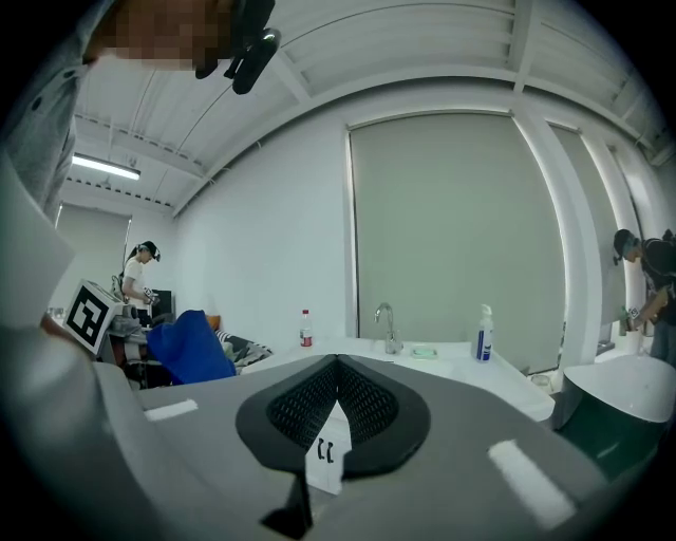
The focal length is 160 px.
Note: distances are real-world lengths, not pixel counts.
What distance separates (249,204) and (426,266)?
1.588 metres

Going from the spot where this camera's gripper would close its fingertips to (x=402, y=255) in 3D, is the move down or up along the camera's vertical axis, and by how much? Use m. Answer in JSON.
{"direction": "up", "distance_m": 0.171}

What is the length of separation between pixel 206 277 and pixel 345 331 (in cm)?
182.1

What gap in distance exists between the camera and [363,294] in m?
1.047

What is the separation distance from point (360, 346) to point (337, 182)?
102.2cm

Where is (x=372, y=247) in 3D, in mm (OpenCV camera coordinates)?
(229, -174, 1044)

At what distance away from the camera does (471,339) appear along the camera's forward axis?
76.0 centimetres

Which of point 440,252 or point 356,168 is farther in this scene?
point 356,168

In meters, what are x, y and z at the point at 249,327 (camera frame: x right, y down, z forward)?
(-0.749, 0.452, 1.216)

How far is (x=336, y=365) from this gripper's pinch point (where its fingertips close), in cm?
1.3

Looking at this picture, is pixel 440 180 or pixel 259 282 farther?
pixel 259 282

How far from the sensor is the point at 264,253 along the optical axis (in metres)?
1.195

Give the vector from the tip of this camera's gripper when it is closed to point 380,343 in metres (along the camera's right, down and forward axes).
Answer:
(0.233, 0.320, 0.685)

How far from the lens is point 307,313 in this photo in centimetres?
81.9

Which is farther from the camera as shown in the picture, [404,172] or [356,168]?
[356,168]

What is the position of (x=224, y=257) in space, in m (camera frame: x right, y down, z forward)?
(-1.186, -0.173, 1.455)

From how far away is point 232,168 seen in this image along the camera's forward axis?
1.631 meters

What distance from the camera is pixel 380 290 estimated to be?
1.005 meters

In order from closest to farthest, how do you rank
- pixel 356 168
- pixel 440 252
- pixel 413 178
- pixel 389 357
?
pixel 389 357 → pixel 440 252 → pixel 413 178 → pixel 356 168

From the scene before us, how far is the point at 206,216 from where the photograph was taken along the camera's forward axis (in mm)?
1795

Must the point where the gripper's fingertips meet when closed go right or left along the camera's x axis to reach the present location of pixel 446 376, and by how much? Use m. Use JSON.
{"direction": "right", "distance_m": 0.389}

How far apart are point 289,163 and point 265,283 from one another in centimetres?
104.6

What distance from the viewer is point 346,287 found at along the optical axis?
0.937 meters

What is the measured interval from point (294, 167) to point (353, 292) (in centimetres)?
112.0

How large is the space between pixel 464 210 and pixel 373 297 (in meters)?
0.820

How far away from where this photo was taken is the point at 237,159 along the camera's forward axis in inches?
63.04

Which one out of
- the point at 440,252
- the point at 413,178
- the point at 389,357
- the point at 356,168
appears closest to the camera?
the point at 389,357
